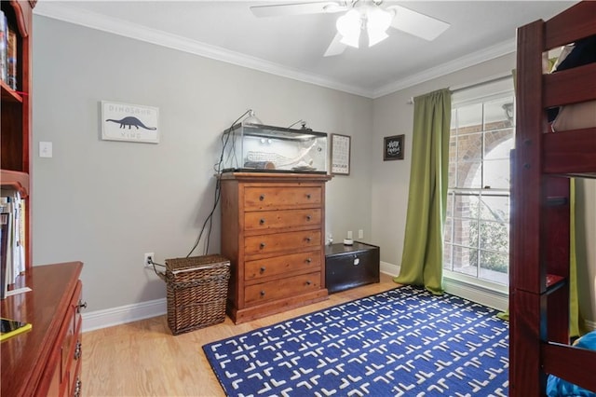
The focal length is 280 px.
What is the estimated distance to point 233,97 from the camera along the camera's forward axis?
8.71ft

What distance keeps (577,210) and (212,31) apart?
3.05 m

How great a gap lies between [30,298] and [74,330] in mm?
284

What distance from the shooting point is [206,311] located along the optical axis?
211cm

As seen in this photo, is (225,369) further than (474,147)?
No

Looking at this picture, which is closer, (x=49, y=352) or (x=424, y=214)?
(x=49, y=352)

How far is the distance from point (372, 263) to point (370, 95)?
2091mm

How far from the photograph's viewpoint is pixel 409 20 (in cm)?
167

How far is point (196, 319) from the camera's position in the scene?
2076mm

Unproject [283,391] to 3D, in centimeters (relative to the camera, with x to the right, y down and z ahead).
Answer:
(-7, 97, 143)

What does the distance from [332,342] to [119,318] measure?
1620 millimetres

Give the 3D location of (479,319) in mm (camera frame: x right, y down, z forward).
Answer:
(1433, 954, 2248)

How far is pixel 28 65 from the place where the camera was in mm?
1171

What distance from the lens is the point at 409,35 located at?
2.29 metres

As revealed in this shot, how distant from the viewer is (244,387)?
1.46 m

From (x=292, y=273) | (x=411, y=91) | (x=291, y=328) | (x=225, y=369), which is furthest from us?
(x=411, y=91)

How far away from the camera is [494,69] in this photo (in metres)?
2.49

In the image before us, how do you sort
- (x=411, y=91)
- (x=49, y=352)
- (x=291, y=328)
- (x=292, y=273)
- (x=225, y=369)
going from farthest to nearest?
(x=411, y=91) > (x=292, y=273) > (x=291, y=328) > (x=225, y=369) > (x=49, y=352)

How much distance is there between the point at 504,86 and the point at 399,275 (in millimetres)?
2037

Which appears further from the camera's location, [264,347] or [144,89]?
[144,89]

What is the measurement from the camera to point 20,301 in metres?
0.87

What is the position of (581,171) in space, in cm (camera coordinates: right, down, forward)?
(66, -6, 66)

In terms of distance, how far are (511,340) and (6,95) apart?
6.07 feet
